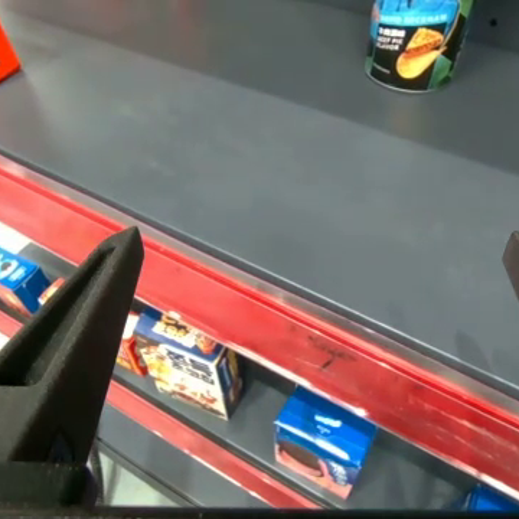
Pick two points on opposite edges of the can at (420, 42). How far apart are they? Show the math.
True size ≈ 6.8 cm
Edge pixels: (370, 36), (460, 48)
Size in the image = √((460 − 370)² + (48 − 36)²) = 91 px
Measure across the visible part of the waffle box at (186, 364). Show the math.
True size ≈ 14.1 cm
Edge pixels: (137, 336), (239, 395)
Size in the image = √((239 − 137)² + (395 − 336)²) = 118 px
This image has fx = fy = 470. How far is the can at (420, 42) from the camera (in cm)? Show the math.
Distance = focal length × true size ÷ size in the image = 470 × 6.8 ÷ 91 = 35.1 cm
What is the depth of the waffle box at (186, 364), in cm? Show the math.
Distance = focal length × true size ÷ size in the image = 470 × 14.1 ÷ 118 = 56.2 cm
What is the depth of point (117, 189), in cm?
29.2
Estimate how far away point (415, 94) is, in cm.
36.9
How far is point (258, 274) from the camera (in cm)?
26.4
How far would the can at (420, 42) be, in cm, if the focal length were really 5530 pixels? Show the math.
Distance = focal length × true size ÷ size in the image = 5530 × 6.8 ÷ 91 = 413.2 cm
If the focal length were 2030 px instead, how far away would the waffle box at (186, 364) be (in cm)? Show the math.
Distance = focal length × true size ÷ size in the image = 2030 × 14.1 ÷ 118 = 242.6 cm
